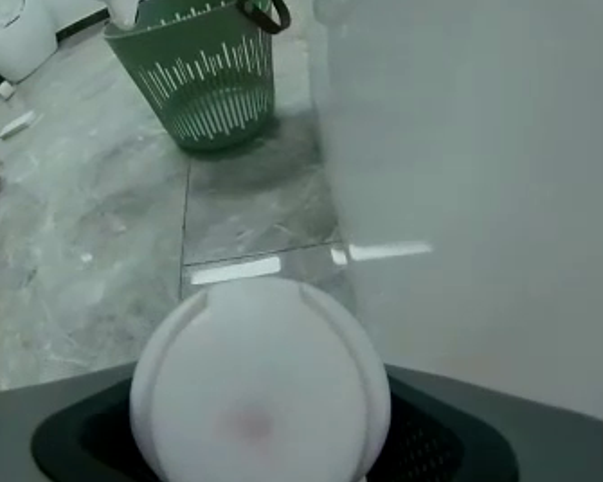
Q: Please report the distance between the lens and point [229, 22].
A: 34 cm
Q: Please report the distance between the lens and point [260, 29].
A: 40 cm
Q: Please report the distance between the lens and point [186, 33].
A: 32 cm
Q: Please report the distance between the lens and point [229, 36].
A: 36 cm
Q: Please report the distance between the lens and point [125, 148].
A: 63 cm
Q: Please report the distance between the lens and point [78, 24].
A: 144 cm
